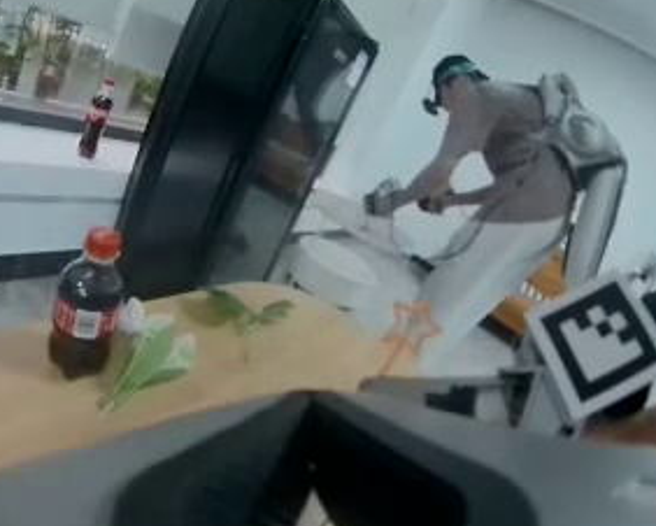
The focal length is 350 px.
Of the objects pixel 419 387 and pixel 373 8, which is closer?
pixel 419 387

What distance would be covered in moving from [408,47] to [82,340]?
7.752 ft

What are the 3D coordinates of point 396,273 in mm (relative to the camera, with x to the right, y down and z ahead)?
(498, 79, 2544)

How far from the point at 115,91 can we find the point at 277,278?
3.505 feet

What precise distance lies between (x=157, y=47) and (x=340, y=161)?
1.51m

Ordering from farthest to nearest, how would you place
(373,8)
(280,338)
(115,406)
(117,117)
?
(373,8)
(117,117)
(280,338)
(115,406)

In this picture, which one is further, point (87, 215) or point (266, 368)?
point (87, 215)

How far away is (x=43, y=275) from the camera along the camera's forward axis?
84.2cm

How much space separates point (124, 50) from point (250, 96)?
0.53 m

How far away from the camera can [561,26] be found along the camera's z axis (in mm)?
2270

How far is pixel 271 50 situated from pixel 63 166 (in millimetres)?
595

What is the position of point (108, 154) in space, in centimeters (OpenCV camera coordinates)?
(-67.3, -32.0, 91.2)

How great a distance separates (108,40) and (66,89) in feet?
0.75

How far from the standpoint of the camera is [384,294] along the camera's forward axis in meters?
2.13

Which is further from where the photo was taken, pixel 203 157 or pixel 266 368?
pixel 203 157

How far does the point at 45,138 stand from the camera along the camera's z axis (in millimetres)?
767

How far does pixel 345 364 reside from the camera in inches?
21.82

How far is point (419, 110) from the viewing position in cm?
248.8

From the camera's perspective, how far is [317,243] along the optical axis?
1.76 metres

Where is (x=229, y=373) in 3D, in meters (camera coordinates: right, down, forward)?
(-0.117, 0.136, 0.410)

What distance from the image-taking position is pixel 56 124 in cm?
83.9

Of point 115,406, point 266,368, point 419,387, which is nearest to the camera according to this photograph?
point 419,387

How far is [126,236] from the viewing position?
0.69m
